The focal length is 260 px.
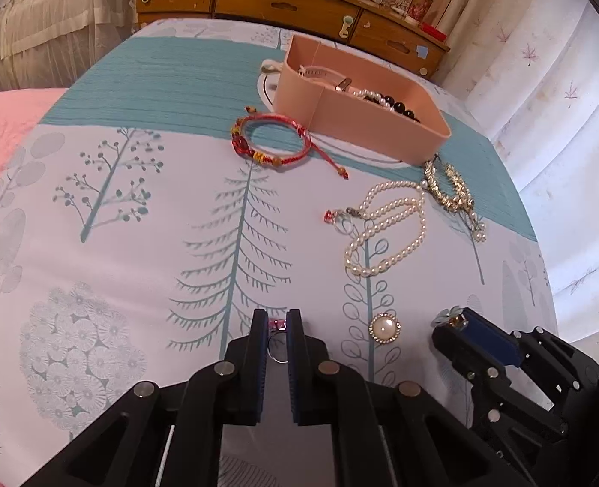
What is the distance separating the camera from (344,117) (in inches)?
7.97

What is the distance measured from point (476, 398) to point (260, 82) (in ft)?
1.043

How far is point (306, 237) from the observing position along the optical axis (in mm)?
167

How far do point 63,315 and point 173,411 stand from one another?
10.4cm

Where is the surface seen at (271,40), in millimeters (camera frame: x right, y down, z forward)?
(-36, -318, 320)

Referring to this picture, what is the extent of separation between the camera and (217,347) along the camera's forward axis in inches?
4.81

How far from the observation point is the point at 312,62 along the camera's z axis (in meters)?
0.263

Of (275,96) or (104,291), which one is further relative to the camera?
(275,96)

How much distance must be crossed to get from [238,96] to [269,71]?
4.1cm

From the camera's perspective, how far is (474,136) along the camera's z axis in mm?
366

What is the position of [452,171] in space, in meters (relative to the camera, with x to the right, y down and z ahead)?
(0.174, -0.080, 0.254)

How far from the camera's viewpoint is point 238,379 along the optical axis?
0.244ft

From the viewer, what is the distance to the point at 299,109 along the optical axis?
0.201 m

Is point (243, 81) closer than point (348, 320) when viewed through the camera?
No

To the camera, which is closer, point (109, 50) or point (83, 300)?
point (83, 300)

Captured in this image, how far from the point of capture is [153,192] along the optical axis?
15.0 centimetres

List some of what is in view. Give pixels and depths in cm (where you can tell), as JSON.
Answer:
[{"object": "tree-print cloth", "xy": [121, 249], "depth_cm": 12.8}, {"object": "pink-stone ring", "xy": [276, 327]}]

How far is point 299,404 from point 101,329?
0.112 m
